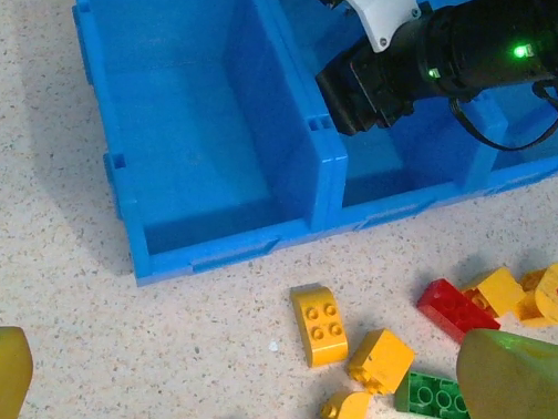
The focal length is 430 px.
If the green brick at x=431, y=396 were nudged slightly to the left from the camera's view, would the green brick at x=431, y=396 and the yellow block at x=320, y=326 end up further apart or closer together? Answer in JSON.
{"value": "closer together"}

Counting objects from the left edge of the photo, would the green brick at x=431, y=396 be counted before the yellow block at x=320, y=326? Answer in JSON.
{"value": "no"}

